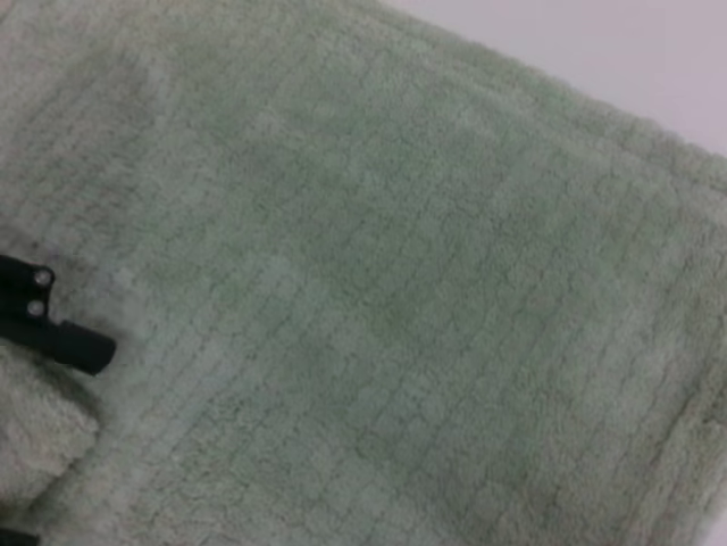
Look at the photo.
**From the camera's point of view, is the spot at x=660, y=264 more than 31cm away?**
No

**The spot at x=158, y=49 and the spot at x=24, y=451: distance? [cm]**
16.0cm

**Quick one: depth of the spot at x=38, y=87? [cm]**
27.9cm

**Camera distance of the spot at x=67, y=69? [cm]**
28.1cm

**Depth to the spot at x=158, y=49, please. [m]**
0.278m

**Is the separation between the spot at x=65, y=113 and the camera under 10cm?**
No

